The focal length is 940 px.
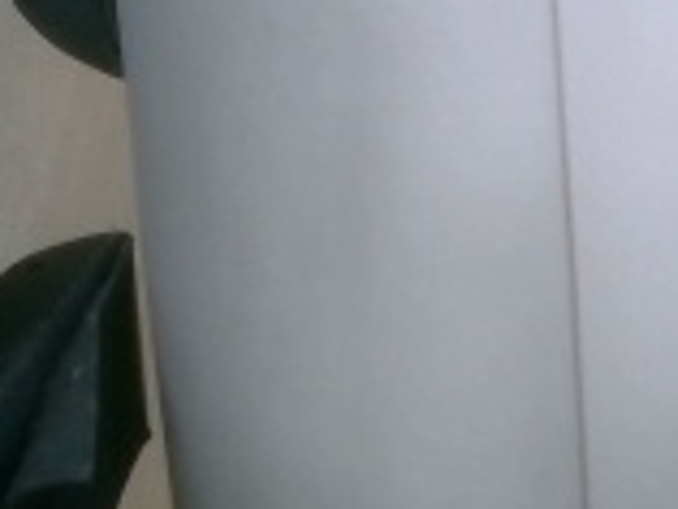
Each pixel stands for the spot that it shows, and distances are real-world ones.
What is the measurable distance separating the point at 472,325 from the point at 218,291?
19 mm

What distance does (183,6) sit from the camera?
6.7 cm

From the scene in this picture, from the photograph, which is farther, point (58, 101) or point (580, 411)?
point (58, 101)

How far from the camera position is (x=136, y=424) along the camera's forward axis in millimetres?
86

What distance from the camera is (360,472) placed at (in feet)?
0.21

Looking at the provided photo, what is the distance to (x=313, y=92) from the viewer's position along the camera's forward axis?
0.06m

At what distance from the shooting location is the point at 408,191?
0.06 m

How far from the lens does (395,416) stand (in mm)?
64

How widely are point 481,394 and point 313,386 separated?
1.2 centimetres

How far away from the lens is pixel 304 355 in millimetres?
65

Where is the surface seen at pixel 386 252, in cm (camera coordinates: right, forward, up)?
(0.3, 6.2, 0.0)

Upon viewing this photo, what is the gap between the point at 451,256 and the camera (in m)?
0.06

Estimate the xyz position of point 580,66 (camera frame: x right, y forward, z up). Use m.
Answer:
(0.015, 0.058, 0.012)

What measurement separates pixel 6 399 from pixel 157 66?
0.03m

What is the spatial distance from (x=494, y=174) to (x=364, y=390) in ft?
0.06

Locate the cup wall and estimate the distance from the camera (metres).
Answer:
(524, 243), 0.061 metres

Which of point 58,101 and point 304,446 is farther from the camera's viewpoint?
point 58,101
